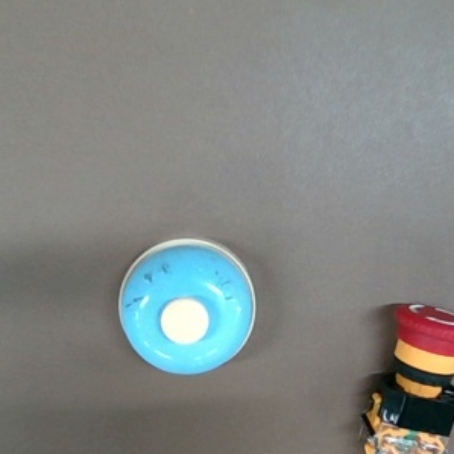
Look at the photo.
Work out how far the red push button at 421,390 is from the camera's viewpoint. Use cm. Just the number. 26.6
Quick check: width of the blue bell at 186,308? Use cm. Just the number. 5.9
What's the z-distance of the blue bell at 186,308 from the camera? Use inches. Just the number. 9.6
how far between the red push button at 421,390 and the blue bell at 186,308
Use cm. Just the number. 11.4
